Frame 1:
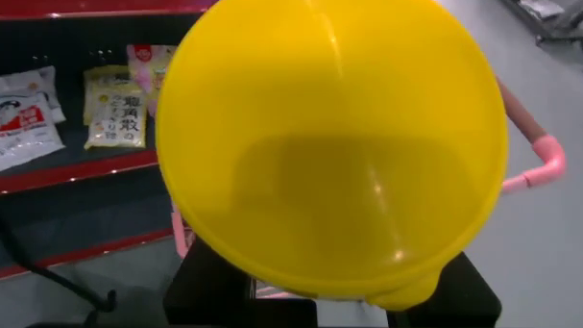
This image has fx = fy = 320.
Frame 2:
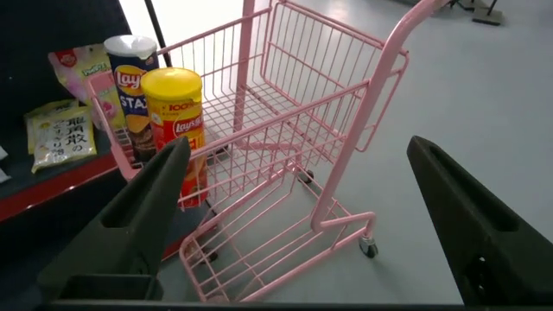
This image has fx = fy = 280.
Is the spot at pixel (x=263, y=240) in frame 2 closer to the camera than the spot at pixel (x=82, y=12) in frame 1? No.
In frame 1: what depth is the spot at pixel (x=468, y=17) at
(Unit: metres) 2.37 metres.
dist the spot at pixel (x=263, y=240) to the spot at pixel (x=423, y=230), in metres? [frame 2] 0.62 metres.
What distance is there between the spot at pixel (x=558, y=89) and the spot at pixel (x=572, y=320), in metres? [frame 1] 1.60 metres.
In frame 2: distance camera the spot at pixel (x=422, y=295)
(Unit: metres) 0.93 metres.
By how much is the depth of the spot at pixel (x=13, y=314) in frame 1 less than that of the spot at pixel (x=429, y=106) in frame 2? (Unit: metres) 0.67 metres.
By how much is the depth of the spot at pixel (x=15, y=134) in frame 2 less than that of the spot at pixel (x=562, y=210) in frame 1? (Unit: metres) 0.92 metres.
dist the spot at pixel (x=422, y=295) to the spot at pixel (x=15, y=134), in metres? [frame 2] 1.27 metres.
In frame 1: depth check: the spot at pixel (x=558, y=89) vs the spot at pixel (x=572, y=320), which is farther The spot at pixel (x=558, y=89).
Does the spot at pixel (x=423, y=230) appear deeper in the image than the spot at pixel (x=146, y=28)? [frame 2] No.
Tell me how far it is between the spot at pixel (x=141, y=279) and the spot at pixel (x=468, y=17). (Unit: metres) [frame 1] 2.69 metres.
